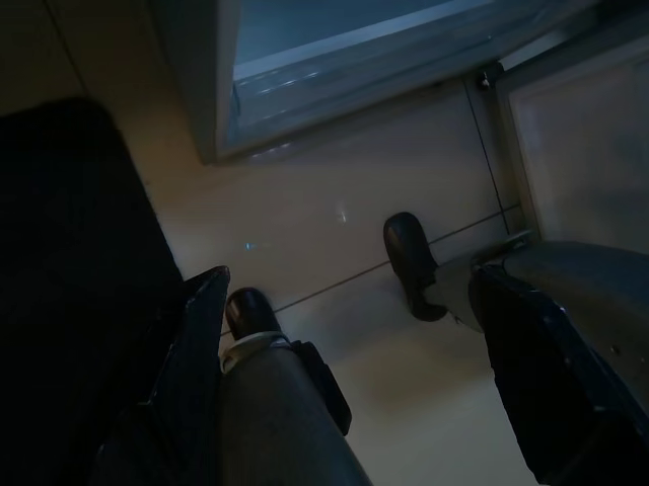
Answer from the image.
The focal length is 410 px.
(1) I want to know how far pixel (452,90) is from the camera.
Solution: From the lens, pixel (452,90) is about 65.6 centimeters away.
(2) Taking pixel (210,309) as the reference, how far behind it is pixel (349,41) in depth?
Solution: The distance from the camera to pixel (349,41) exceeds that to pixel (210,309) by 19.6 centimeters.
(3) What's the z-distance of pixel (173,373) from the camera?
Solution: Seen from the camera, pixel (173,373) lies at a depth of 7.2 centimeters.
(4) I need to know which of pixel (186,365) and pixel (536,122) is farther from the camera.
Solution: When pixel (186,365) and pixel (536,122) are compared by camera distance, the farther is pixel (536,122).
